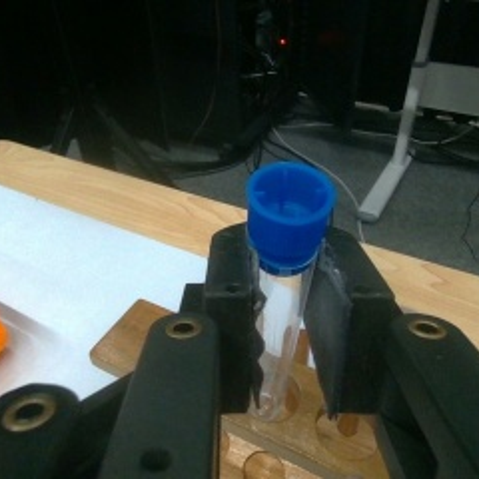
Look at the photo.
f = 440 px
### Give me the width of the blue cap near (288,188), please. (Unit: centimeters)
Somewhere near 1.2 centimeters.

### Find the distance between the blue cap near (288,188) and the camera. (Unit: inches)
Maybe 2.7 inches.

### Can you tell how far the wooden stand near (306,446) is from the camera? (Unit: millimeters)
Somewhere near 147 millimeters.

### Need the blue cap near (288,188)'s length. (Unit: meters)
Looks like 0.019 meters.

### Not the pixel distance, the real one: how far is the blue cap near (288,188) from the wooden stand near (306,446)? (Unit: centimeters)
Around 11.1 centimeters, point to point.

